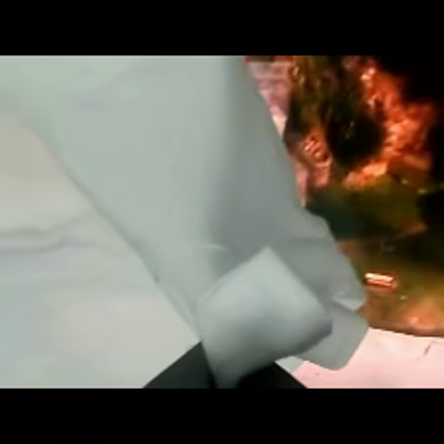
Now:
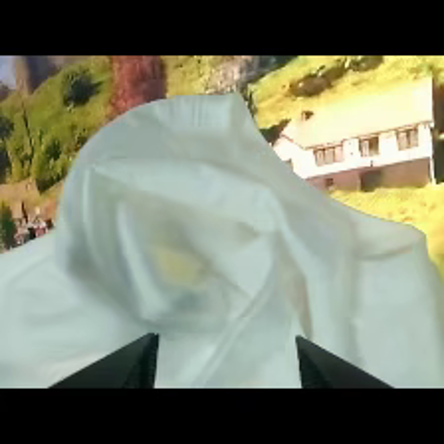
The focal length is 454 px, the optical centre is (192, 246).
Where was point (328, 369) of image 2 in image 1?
on the gripper
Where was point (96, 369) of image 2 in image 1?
on the gripper
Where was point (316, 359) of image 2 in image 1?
on the gripper
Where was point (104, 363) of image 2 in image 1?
on the gripper
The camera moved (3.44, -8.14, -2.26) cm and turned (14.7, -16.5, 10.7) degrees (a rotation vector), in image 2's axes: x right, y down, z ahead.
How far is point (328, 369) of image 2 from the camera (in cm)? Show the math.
Match in image 1: it moves with the camera, so can't triangulate
Depth: about 13.0 cm
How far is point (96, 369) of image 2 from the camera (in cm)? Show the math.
Match in image 1: it moves with the camera, so can't triangulate
Depth: about 12.5 cm
